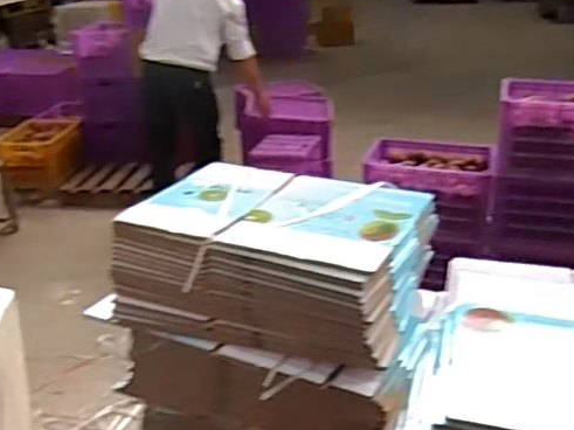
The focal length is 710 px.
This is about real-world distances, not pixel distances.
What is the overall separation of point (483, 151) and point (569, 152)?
0.394 m

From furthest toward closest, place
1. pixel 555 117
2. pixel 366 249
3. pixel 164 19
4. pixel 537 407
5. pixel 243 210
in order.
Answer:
1. pixel 164 19
2. pixel 555 117
3. pixel 243 210
4. pixel 366 249
5. pixel 537 407

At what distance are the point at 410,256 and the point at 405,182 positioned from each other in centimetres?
117.7

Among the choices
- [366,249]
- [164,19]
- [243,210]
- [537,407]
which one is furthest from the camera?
[164,19]

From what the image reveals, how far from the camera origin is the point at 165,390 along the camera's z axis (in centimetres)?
132.7

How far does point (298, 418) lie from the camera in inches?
48.42

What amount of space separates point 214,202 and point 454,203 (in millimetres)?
1247

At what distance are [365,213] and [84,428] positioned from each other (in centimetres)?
135.5

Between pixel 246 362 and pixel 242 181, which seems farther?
pixel 242 181

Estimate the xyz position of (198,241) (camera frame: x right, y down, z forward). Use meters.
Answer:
(-0.149, 0.044, 1.205)

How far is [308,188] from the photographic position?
139.4 centimetres

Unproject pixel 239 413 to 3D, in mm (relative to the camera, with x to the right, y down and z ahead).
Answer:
(-85, 353, 1279)

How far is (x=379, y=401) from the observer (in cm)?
115.8

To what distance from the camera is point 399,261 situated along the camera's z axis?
47.14 inches

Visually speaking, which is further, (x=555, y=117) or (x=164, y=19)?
(x=164, y=19)

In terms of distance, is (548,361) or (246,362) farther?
(246,362)

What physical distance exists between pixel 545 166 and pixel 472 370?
1.575m

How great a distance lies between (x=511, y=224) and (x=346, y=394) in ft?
4.574

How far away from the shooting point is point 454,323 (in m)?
0.914

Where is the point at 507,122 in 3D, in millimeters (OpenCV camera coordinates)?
(717, -301, 2284)

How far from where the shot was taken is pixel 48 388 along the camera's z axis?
96.04 inches

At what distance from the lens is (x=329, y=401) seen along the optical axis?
46.24 inches

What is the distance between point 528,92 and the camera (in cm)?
228.1
